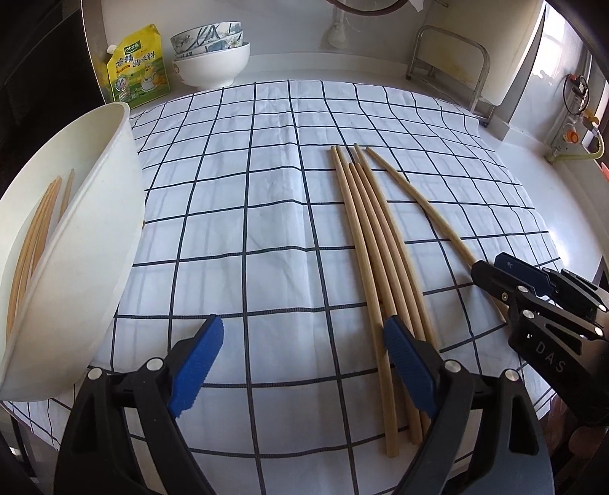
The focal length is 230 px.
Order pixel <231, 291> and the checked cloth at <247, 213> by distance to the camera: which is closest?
Pixel <231, 291>
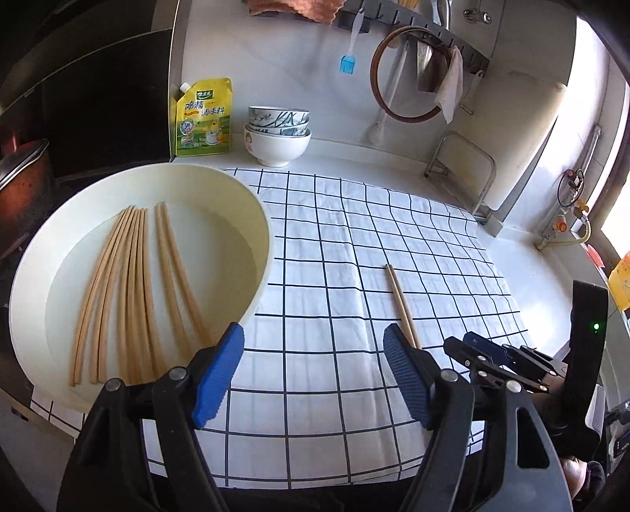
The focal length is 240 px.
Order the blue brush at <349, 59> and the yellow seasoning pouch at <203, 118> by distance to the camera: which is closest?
The blue brush
